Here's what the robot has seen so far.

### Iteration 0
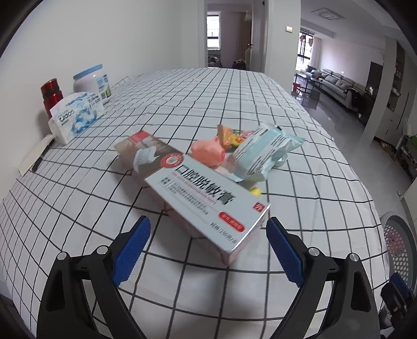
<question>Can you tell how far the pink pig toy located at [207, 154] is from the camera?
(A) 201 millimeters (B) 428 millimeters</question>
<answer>(A) 201 millimeters</answer>
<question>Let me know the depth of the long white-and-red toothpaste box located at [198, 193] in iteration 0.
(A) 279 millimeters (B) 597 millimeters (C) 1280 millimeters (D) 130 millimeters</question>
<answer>(D) 130 millimeters</answer>

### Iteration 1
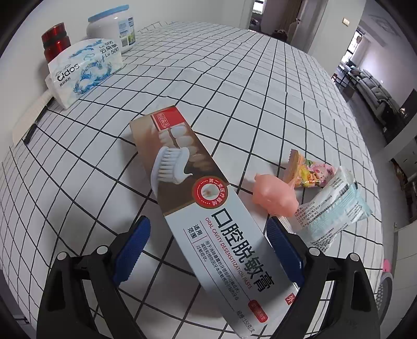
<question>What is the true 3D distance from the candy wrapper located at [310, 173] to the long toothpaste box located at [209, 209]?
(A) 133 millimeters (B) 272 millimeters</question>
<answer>(A) 133 millimeters</answer>
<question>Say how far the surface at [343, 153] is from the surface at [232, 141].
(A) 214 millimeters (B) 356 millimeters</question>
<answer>(A) 214 millimeters</answer>
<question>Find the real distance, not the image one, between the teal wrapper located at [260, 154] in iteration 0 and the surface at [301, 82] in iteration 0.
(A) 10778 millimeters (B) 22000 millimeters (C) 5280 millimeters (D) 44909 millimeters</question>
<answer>(C) 5280 millimeters</answer>
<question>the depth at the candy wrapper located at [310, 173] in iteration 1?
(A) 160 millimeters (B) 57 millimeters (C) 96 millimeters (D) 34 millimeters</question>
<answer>(A) 160 millimeters</answer>
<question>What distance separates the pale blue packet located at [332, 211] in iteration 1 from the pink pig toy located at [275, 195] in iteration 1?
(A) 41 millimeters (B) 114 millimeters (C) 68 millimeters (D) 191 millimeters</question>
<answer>(C) 68 millimeters</answer>
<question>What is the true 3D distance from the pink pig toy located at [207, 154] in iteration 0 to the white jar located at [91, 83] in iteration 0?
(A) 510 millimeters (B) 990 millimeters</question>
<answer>(A) 510 millimeters</answer>
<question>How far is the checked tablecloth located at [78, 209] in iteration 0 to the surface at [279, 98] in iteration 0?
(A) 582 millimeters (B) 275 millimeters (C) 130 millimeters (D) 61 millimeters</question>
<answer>(A) 582 millimeters</answer>
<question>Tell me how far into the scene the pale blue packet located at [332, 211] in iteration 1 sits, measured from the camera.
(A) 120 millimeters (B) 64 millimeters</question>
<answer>(A) 120 millimeters</answer>
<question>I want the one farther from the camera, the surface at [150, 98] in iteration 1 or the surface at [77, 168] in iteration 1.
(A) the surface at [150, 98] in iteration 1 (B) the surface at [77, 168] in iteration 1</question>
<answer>(A) the surface at [150, 98] in iteration 1</answer>
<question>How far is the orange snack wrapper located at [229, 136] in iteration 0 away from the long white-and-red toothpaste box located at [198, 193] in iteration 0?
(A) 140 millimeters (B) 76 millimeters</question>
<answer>(A) 140 millimeters</answer>
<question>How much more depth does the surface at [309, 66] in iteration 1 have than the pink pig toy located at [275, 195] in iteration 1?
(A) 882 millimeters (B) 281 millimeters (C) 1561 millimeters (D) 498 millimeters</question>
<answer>(B) 281 millimeters</answer>
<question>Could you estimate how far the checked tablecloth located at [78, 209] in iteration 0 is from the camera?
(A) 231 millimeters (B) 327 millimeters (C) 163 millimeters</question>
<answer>(C) 163 millimeters</answer>
